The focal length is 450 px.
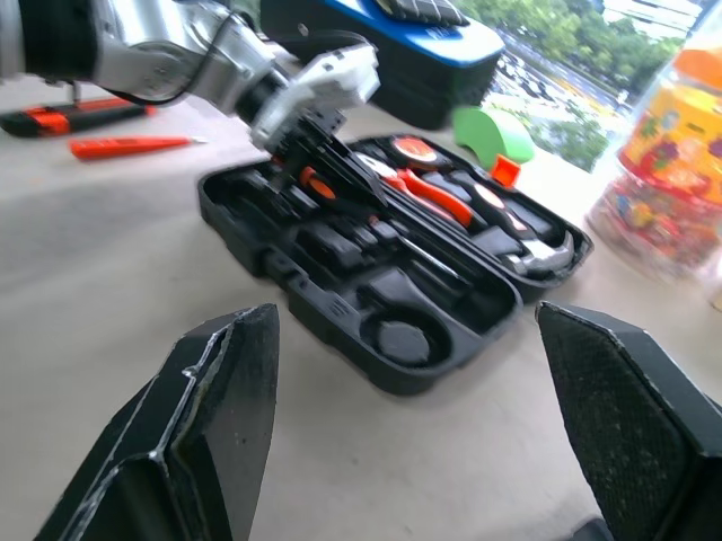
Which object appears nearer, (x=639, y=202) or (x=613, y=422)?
(x=613, y=422)

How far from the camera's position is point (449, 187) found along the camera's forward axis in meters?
0.436

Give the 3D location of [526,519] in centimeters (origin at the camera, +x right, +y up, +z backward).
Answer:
(8.5, -12.2, -21.9)

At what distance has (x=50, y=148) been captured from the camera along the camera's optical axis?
38.4 cm

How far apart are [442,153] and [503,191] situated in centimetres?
8.1

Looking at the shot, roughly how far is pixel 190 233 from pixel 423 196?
0.706 feet

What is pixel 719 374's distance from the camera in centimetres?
32.4

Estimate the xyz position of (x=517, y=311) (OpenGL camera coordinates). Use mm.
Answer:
(111, -26, -302)

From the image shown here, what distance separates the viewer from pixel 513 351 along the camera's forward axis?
0.302 metres

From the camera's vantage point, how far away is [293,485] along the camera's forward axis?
0.690 feet

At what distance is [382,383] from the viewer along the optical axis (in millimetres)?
257

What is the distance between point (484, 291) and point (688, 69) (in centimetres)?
27.7

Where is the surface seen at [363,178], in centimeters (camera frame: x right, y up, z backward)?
(0.8, 7.9, -36.9)

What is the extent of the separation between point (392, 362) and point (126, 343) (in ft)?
0.499

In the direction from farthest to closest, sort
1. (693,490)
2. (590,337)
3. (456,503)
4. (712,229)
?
(712,229) > (456,503) > (590,337) > (693,490)

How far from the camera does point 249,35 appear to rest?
0.318m

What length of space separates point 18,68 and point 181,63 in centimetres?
9.1

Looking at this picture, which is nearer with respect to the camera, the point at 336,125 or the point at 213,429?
the point at 213,429

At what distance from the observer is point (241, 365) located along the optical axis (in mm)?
74

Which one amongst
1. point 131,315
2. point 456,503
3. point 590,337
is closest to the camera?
point 590,337

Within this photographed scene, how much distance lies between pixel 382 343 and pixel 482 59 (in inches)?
18.94

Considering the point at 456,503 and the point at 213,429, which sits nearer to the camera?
the point at 213,429

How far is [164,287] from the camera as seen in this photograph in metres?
0.288
